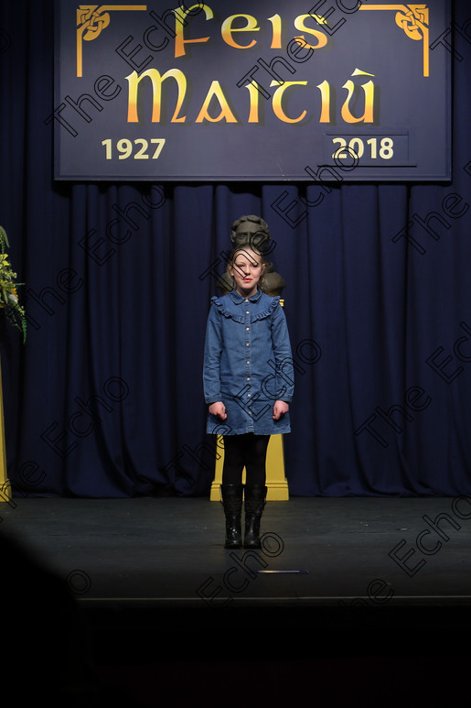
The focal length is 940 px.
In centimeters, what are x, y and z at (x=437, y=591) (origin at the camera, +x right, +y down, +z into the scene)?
(64, 75, 297)

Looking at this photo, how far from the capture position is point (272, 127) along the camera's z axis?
5138mm

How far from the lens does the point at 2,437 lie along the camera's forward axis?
4834 mm

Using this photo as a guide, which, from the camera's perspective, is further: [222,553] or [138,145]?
[138,145]

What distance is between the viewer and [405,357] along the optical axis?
519cm

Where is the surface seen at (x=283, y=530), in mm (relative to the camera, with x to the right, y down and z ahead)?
(212, 773, 4111)

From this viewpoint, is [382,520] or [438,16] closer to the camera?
[382,520]

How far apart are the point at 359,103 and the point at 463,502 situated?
2.22 metres

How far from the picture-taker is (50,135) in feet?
17.1

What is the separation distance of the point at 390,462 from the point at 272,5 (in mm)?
2593

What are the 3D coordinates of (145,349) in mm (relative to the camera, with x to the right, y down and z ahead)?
(-496, -25, 5192)

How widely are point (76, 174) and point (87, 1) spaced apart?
952 millimetres

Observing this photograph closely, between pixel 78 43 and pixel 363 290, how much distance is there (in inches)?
81.9

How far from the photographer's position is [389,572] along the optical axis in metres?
3.27

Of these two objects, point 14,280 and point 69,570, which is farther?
point 14,280

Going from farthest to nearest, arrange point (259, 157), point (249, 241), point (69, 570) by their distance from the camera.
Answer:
point (259, 157)
point (249, 241)
point (69, 570)

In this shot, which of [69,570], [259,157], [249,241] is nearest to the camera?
[69,570]

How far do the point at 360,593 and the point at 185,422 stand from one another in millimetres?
2399

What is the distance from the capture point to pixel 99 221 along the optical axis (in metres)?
5.19

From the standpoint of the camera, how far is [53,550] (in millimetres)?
3664

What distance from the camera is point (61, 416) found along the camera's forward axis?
519cm

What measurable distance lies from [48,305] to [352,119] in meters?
1.96

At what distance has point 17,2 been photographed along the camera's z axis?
5.20 m
